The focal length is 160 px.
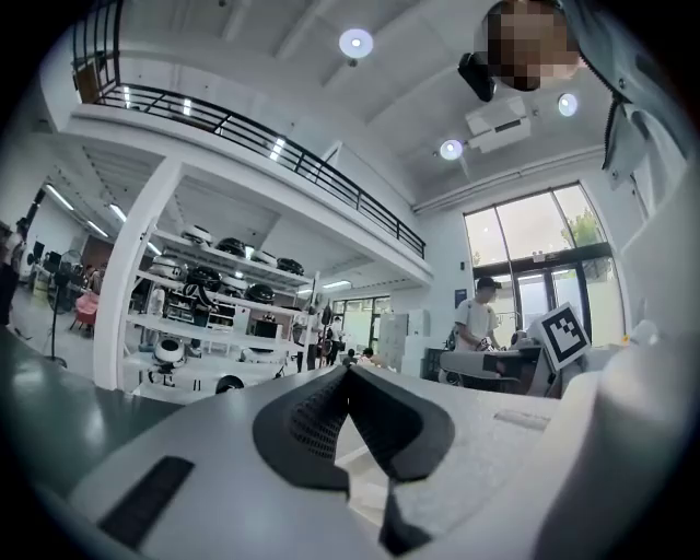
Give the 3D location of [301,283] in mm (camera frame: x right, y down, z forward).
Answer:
(-661, 20, 2239)

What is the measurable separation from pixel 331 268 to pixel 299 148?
9.285 ft

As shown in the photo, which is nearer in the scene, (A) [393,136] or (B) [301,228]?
(B) [301,228]

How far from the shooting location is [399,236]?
12.347ft

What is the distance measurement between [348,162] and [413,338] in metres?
4.391

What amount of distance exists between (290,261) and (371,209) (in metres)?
2.193

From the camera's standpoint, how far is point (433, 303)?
3965 mm

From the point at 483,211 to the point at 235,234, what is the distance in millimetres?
6211

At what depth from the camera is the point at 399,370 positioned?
12.560ft

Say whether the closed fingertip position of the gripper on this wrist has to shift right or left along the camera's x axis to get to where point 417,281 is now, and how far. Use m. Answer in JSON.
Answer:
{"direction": "right", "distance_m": 1.664}

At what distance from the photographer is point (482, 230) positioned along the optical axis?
3.614 m

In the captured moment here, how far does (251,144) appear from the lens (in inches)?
73.61

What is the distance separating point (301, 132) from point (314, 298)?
4958 millimetres

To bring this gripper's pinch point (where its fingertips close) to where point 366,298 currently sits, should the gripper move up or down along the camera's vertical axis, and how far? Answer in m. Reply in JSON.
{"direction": "down", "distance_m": 0.516}

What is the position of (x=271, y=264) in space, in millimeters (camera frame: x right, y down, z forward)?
(-903, -214, 1827)

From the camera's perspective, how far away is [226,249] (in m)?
1.540

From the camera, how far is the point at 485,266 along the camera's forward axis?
3418 mm

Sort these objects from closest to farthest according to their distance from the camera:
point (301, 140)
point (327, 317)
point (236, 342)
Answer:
point (236, 342), point (327, 317), point (301, 140)

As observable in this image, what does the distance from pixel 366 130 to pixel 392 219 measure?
2494 millimetres

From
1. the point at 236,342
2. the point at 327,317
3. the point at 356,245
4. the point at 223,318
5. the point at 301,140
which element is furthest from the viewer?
the point at 223,318

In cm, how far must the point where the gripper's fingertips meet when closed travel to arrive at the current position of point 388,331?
458.6

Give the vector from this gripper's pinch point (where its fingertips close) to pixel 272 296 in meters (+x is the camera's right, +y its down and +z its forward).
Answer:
(-0.891, 0.115, 1.708)

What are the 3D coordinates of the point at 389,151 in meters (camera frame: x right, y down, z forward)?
(1.142, -3.685, 3.884)

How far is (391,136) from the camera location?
11.433 ft

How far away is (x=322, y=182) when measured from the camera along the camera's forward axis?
2643mm

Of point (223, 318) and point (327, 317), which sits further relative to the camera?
point (223, 318)

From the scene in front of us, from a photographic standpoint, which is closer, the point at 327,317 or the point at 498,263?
the point at 327,317
